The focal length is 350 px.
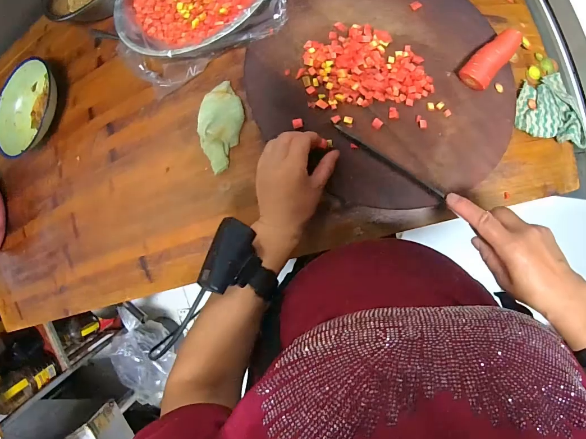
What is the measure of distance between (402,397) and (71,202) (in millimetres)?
608

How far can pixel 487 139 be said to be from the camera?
0.37m

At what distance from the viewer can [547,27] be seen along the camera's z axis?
365 millimetres

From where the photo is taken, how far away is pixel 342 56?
0.38 metres

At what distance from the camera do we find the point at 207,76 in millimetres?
449

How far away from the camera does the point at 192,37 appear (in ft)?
1.25

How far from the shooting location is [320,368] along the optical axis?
17.3 centimetres

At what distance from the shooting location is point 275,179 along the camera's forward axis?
1.191ft

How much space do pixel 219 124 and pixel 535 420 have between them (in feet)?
1.43

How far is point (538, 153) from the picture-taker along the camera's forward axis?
0.39 metres

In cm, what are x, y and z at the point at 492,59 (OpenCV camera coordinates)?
(23.0, -20.0, 32.9)

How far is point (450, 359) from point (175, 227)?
423 mm

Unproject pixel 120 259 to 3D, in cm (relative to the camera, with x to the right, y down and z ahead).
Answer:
(-28.5, 5.8, 51.7)

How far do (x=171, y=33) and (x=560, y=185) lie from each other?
57.9 centimetres

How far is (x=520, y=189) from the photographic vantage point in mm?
404

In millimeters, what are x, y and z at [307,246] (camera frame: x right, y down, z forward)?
(19, 35, 449)
